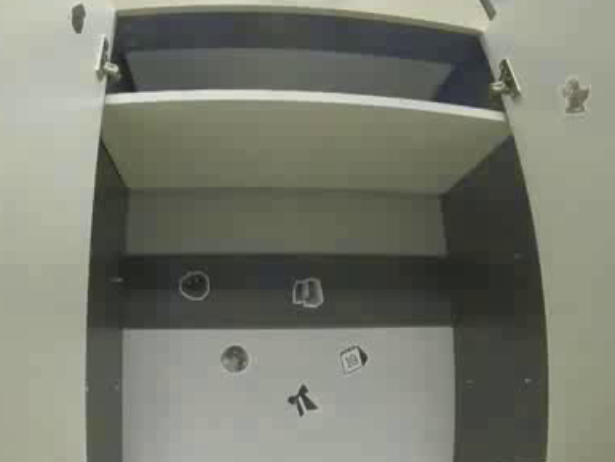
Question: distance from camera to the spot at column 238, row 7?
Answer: 61.2 cm

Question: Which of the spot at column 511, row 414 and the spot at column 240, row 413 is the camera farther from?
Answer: the spot at column 240, row 413

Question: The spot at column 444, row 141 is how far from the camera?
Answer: 63.3 cm

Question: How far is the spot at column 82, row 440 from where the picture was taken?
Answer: 38.3 cm

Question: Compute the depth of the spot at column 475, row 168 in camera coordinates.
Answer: 68.3 cm

